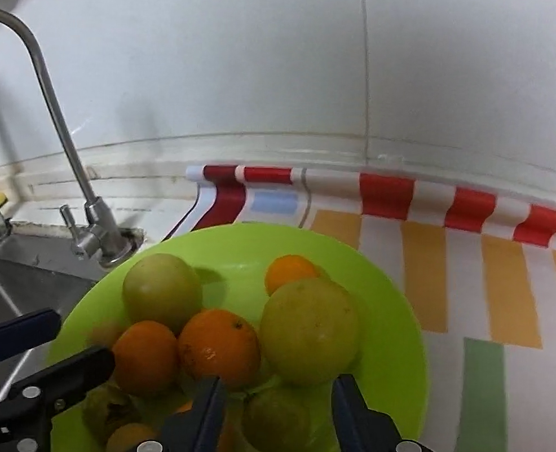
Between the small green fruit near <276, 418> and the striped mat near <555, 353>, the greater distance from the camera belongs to the striped mat.
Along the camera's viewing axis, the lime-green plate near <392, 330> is 7 inches out.
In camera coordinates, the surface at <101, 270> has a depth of 12 inches.
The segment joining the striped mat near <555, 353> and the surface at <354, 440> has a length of 7 inches.
